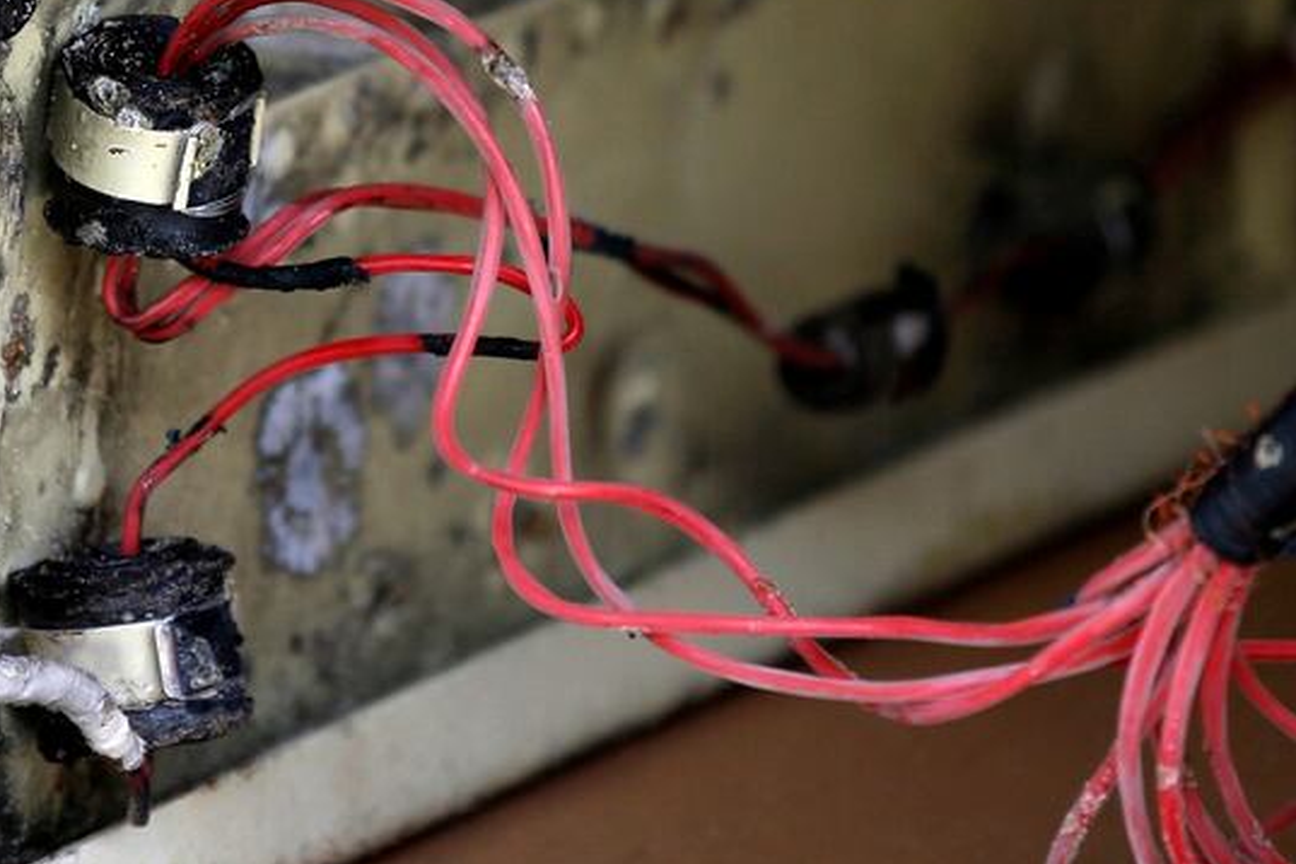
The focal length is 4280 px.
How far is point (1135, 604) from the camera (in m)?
0.757
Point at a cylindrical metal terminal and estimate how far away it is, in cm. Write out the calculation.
Location: (150, 143)
Endpoints: (133, 18), (167, 257)
Apparent span = sqrt((167 - 133)**2 + (257 - 18)**2) = 241 px
Real span ~ 4.4 cm
Depth = focal length * real span / apparent span = 4280 * 4.4 / 241 = 78.1 cm
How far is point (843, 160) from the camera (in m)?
1.049
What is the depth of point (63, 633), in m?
0.809
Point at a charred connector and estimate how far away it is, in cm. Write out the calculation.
Location: (141, 638)
Endpoints: (18, 573), (252, 701)
Apparent span = sqrt((252 - 18)**2 + (701 - 573)**2) = 267 px
Real span ~ 5.1 cm
Depth = focal length * real span / apparent span = 4280 * 5.1 / 267 = 81.8 cm
